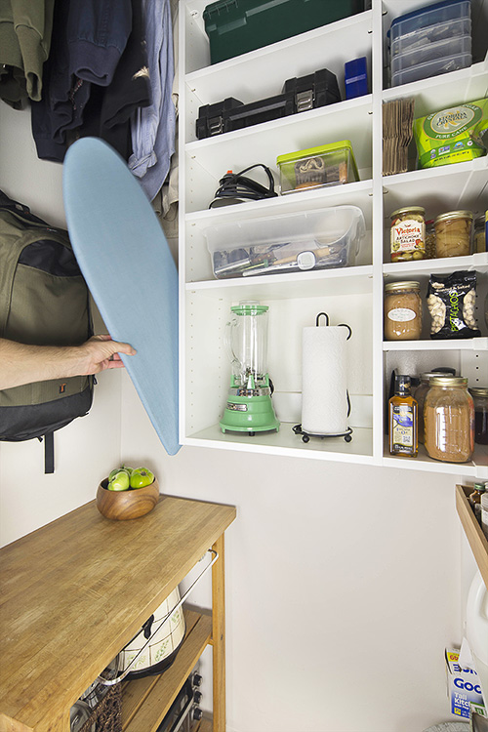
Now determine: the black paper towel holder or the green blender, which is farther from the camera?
The green blender

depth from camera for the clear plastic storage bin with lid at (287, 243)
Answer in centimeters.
117.1 cm

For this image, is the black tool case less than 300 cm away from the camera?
Yes

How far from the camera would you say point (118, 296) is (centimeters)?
110.3 cm

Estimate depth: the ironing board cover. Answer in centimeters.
114.1 cm

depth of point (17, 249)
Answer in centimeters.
109.1 cm

